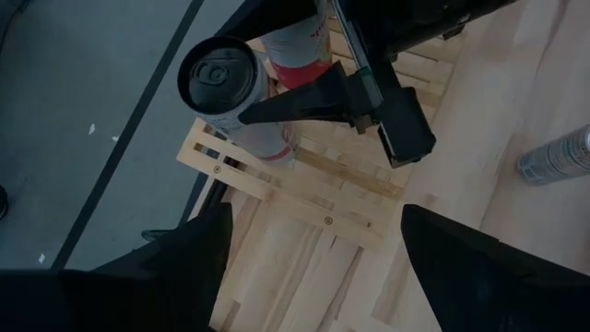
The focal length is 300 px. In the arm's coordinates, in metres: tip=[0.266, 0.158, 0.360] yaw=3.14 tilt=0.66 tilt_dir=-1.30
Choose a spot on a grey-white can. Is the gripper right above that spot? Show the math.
Grey-white can: at (558, 161)
Where the gripper would land: (350, 243)
Offset right in the image ≈ 0.248 m
Offset up in the image ≈ 0.093 m
Image right, in the arm's axes = (cos(yaw), sin(yaw)) = (cos(3.14), sin(3.14)) = (-1.000, 0.002)
Image up, in the arm's axes = (-sin(yaw), cos(yaw)) = (-0.002, -1.000)
Move = offset right * image right + offset up * image up = 0.248 * (-1.000, 0.002) + 0.093 * (-0.002, -1.000) = (-0.248, -0.093) m
Goal = tip + move = (0.266, 0.158) + (-0.248, -0.093) = (0.018, 0.065) m
Distance to move = sqrt((-0.248)^2 + (-0.093)^2) = 0.265 m
Lined up (within 0.02 m)? 0.265 >= 0.02, so no
